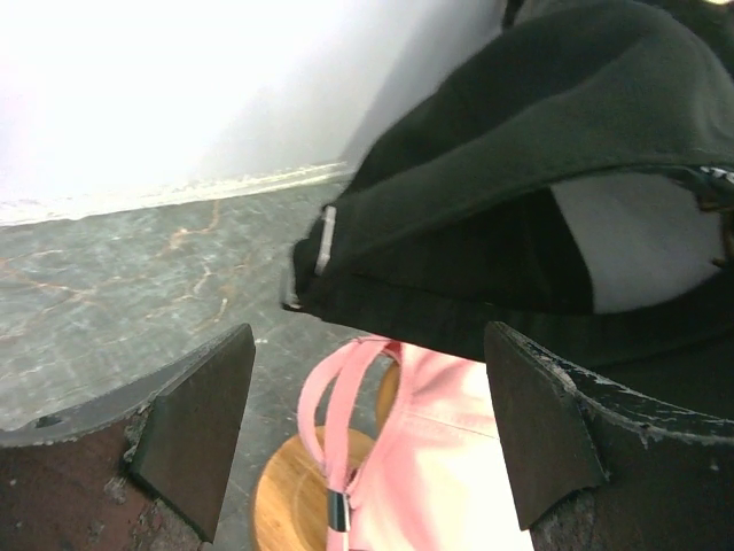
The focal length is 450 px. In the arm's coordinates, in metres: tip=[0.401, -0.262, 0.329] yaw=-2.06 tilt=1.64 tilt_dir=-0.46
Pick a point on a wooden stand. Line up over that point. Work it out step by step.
Wooden stand: pixel (289, 504)
Spot straight below the gripper: (204, 548)
Offset right in the image: about 0.061 m
Offset up in the image: about 0.035 m
Image right, in the arm's axes = (cos(yaw), sin(yaw)) = (cos(-2.06), sin(-2.06)) = (-0.470, -0.883)
Image up, in the arm's axes = (-sin(yaw), cos(yaw)) = (0.883, -0.470)
Move = offset right * image right + offset up * image up = 0.061 * (-0.470, -0.883) + 0.035 * (0.883, -0.470) = (0.002, -0.070) m
New position = tip + move = (0.401, -0.262) + (0.002, -0.070) = (0.403, -0.332) m
Distance to move = sqrt(0.002^2 + (-0.070)^2) = 0.070 m
Lined up to begin with (within 0.02 m)? 0.070 >= 0.02, so no
